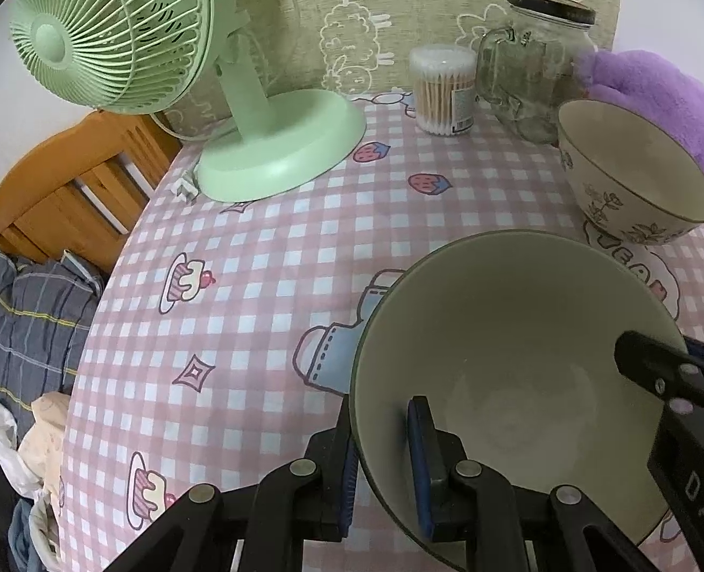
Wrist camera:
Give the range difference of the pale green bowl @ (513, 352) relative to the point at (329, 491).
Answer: approximately 66 mm
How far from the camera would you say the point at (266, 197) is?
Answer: approximately 261 mm
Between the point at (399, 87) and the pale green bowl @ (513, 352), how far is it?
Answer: approximately 321 mm
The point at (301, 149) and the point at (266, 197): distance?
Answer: approximately 49 mm
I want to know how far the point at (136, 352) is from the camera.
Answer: approximately 208 mm
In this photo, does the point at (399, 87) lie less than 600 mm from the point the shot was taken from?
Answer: yes
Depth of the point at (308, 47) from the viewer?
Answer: approximately 294 mm
